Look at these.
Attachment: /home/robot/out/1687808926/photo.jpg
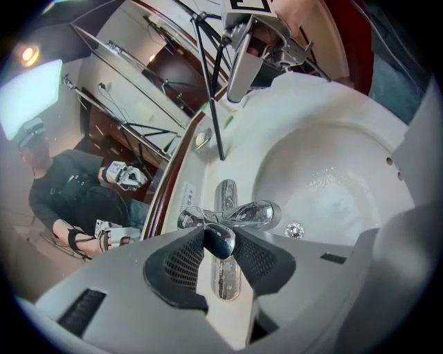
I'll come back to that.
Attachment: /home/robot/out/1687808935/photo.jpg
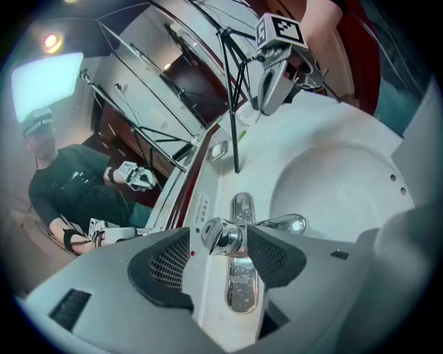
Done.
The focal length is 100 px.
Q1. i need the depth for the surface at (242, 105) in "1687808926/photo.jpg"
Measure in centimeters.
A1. 49.3 centimetres

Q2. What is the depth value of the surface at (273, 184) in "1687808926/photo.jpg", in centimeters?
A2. 22.9 centimetres

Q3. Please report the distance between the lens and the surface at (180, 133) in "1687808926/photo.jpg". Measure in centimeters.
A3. 77.1 centimetres

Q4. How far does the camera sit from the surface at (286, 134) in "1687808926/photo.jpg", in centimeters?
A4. 24.5 centimetres

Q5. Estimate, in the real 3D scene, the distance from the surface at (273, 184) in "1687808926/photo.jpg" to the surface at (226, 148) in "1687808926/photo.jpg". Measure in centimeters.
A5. 22.2 centimetres

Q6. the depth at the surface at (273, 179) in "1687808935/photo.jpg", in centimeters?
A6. 25.9 centimetres

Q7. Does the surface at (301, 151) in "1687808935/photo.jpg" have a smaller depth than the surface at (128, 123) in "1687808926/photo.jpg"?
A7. Yes

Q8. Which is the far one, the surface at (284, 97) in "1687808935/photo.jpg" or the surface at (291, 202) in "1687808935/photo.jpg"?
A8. The surface at (291, 202) in "1687808935/photo.jpg"

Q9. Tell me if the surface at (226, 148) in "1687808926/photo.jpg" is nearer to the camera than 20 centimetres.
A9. No

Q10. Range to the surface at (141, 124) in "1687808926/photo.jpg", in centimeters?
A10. 68.1 centimetres

